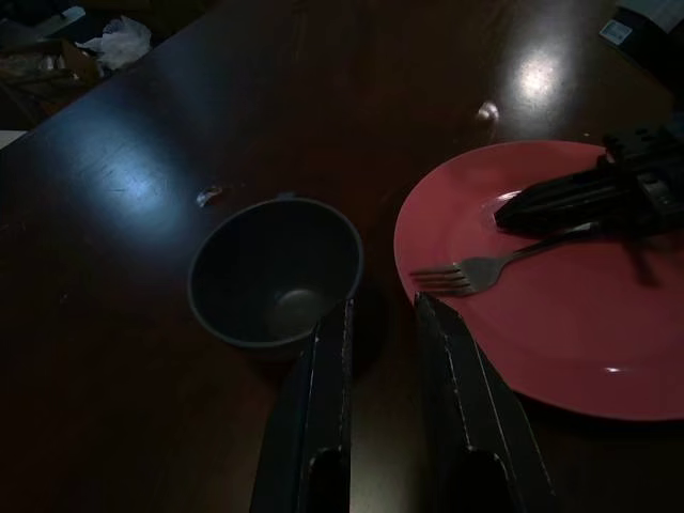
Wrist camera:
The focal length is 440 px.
What is the distance between the camera and the point at <108, 410>? Roughly is fine. Say it as you would aloud. Two hundred seventy-six millimetres
What is the depth value of the point at <274, 322>? Roughly is fine. Say it as you would aloud. Two hundred eighty-five millimetres
Which object has the greater depth, the point at <196, 395> or the point at <622, 368>? The point at <196, 395>
